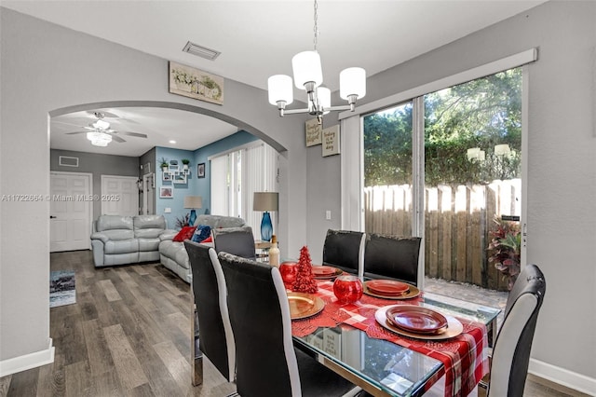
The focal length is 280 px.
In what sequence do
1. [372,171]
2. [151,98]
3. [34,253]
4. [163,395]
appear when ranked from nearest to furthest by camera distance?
[163,395] < [34,253] < [151,98] < [372,171]

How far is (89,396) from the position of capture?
1757mm

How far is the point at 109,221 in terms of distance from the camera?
5594 mm

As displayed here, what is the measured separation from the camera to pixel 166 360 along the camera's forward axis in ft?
7.09

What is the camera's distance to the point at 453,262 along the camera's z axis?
2.58 m

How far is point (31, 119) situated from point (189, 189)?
5.48 meters

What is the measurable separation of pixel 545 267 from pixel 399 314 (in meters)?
1.55

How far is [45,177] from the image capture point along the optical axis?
214 cm

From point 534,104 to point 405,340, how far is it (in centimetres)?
207

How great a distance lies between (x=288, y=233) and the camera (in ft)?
12.2

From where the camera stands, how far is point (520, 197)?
2.13m

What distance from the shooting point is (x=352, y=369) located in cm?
89

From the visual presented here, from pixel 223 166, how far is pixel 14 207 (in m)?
4.37

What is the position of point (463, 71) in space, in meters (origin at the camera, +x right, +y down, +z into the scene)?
(1.42, -1.09, 2.37)

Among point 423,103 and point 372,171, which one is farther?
point 372,171

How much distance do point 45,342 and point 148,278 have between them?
2.46 metres

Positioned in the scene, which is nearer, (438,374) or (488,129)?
(438,374)

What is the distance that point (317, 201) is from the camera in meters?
3.75

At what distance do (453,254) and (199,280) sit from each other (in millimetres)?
2245

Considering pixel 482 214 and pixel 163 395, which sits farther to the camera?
pixel 482 214

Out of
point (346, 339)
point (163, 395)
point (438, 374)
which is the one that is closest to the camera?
point (438, 374)

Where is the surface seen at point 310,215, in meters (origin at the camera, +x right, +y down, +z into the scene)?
(0.17, 0.24, 3.84)

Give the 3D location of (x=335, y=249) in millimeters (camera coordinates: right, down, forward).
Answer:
(316, 425, 2312)
